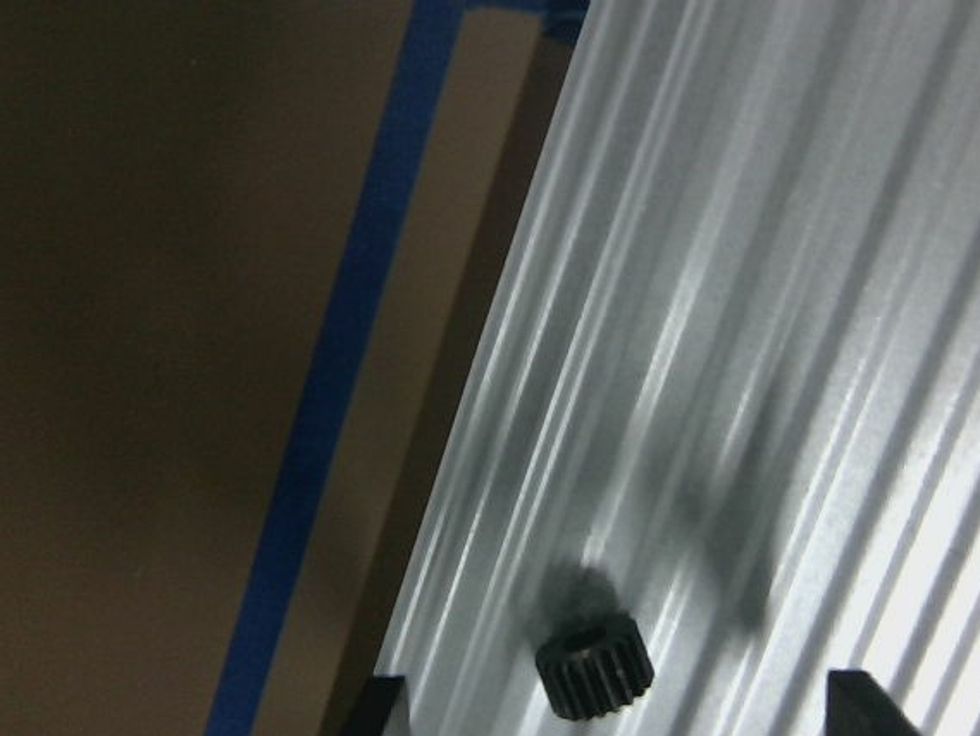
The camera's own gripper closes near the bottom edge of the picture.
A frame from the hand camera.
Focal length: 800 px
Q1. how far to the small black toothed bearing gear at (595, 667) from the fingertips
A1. 0.5 inches

